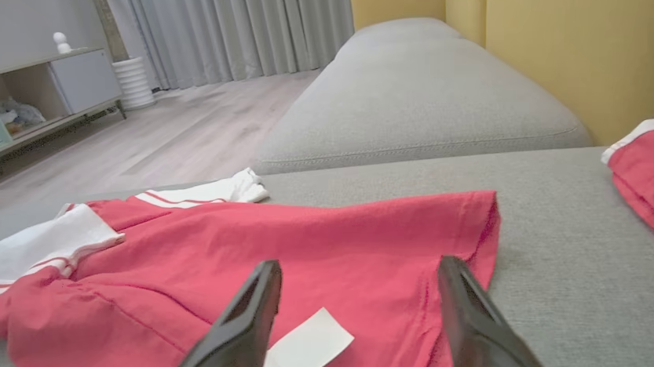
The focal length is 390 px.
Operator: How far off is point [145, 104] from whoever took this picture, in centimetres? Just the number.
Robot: 343
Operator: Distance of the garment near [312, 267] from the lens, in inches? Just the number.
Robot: 10
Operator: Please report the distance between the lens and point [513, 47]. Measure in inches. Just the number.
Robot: 43
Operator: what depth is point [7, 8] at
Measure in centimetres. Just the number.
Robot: 267
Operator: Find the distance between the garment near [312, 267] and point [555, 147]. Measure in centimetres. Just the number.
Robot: 48
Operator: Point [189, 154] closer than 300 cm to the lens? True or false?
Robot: true
